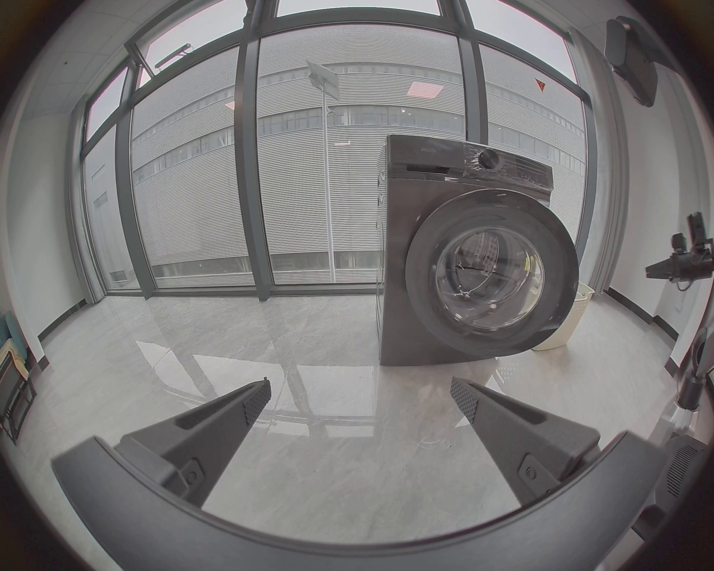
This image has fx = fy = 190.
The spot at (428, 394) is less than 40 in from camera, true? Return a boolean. True
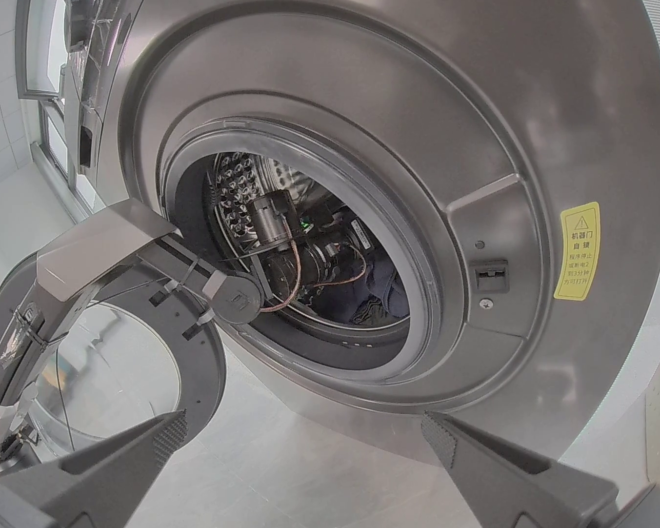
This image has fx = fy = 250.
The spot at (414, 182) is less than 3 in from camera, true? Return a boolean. False
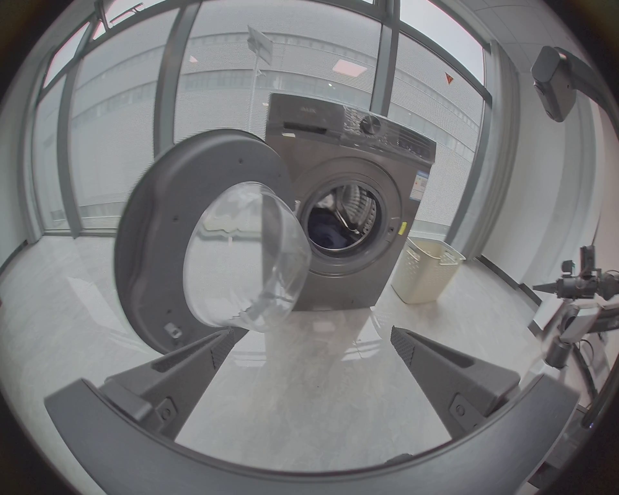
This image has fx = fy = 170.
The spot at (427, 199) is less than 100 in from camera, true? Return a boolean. True
